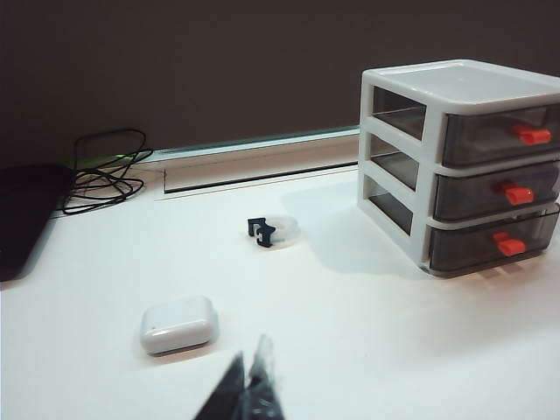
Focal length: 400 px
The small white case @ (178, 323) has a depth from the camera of 304 mm.
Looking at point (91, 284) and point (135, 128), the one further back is point (135, 128).
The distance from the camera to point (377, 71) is 419 mm.
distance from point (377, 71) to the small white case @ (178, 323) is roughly 315 mm
